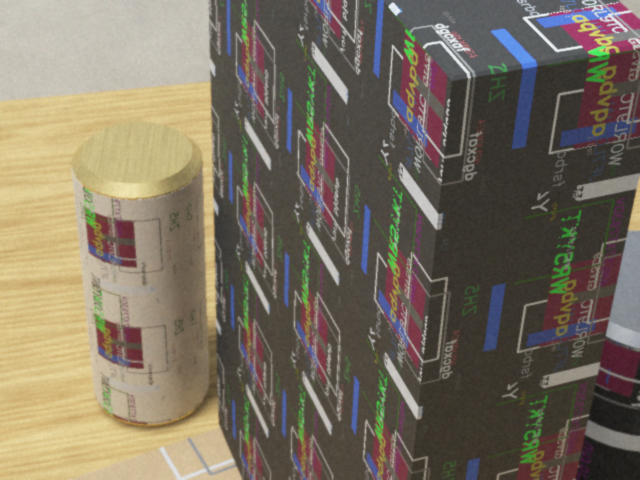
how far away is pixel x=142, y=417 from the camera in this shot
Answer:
60.2 cm
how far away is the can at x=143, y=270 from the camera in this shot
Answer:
55.1 cm
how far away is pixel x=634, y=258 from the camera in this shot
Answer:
53.6 cm
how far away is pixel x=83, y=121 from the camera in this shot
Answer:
80.9 cm
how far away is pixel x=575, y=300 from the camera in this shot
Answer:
35.0 cm
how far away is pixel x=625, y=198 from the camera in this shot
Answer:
33.4 cm
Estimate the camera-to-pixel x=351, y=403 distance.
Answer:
40.9 cm
